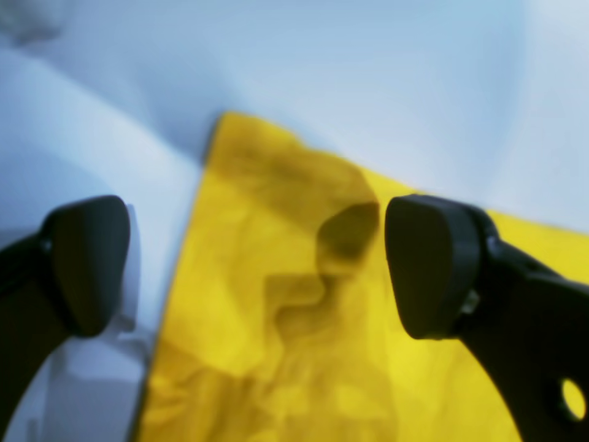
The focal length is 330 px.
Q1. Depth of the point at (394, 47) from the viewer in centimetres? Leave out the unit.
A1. 13.9

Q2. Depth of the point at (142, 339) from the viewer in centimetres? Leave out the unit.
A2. 11.2

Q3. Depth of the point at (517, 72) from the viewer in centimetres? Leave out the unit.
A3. 14.7

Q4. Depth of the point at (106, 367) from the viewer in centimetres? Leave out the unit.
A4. 11.0

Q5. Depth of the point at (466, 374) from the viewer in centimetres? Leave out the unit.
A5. 13.4

